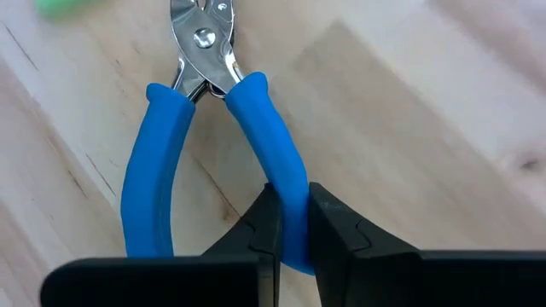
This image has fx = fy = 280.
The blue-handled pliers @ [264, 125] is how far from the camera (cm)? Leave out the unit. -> 9.3
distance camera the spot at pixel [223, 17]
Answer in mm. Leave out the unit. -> 108
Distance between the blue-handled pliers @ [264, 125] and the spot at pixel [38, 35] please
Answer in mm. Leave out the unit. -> 142
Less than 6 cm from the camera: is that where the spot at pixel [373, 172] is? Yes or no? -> No.
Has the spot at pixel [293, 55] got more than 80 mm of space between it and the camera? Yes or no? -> Yes.
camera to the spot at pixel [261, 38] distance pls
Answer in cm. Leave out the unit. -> 12.4
